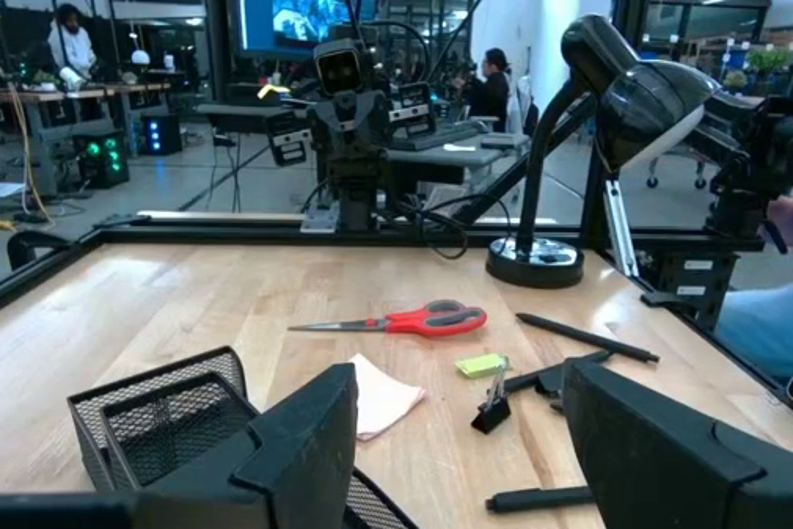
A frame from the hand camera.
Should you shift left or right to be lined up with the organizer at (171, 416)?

left

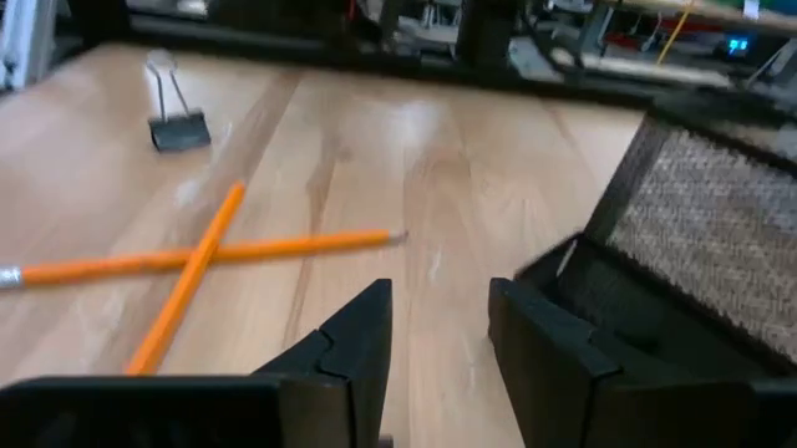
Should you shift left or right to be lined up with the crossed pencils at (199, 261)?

left

